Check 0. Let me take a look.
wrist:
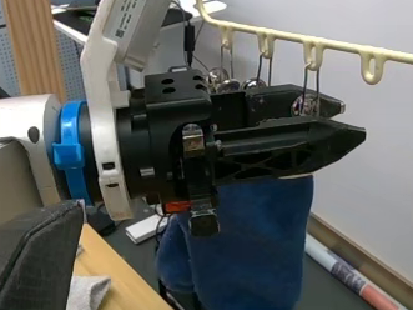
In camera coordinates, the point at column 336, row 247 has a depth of 1.317 meters.
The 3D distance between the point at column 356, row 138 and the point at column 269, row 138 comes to 0.039 meters.
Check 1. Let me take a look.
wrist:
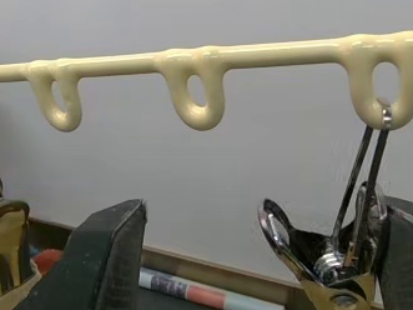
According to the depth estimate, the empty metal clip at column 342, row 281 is 0.107 meters from the camera.
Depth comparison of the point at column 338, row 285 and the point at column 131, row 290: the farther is the point at column 338, row 285.
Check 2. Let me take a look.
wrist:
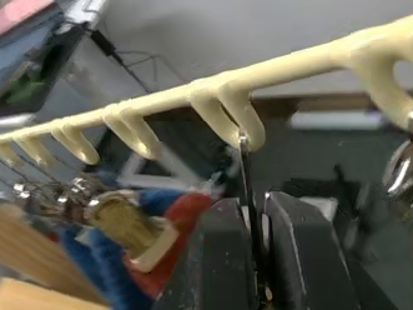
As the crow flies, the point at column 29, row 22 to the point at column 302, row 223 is 1.353 meters.
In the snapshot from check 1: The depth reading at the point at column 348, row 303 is 0.110 meters.
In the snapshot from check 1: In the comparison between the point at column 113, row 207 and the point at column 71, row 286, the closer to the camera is the point at column 71, row 286.
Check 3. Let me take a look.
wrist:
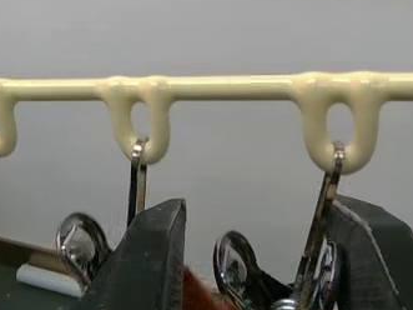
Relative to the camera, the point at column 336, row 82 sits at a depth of 0.102 meters.
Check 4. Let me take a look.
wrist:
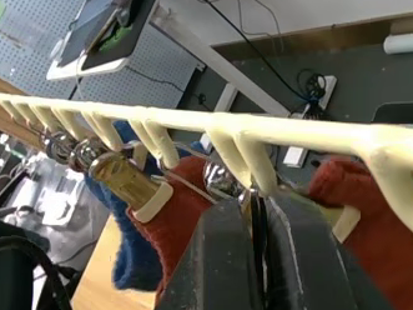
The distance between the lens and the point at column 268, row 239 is 0.085 meters.
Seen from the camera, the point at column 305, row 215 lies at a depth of 0.082 meters.
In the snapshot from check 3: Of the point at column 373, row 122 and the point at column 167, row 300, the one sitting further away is the point at column 373, row 122.
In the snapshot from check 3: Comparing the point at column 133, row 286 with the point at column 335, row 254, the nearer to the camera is the point at column 133, row 286.
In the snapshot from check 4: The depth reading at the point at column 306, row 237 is 0.076 meters.
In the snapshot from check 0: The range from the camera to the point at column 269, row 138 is 0.215 meters.
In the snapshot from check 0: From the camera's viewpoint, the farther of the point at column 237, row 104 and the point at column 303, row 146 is the point at column 237, row 104.
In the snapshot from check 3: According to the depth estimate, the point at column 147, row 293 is 0.069 meters from the camera.
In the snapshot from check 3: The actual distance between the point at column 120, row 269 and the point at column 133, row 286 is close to 0.005 meters.
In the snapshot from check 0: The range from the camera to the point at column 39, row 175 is 0.213 meters.
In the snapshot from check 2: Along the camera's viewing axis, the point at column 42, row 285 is 0.565 meters out.
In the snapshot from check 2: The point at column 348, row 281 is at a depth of 0.070 meters.
